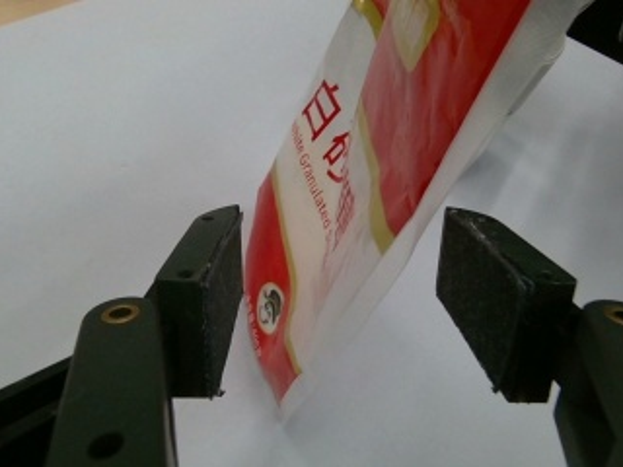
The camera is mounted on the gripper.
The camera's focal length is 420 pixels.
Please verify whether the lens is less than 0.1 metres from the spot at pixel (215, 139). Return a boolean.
false
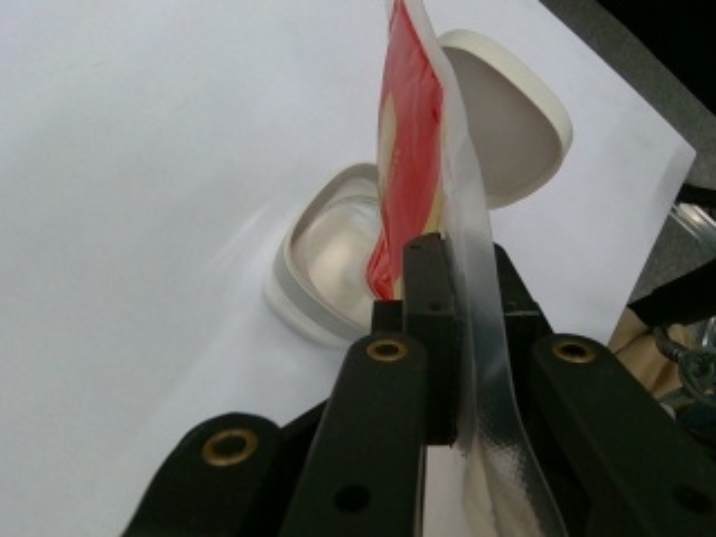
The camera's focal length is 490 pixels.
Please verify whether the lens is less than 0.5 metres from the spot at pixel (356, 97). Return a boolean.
true
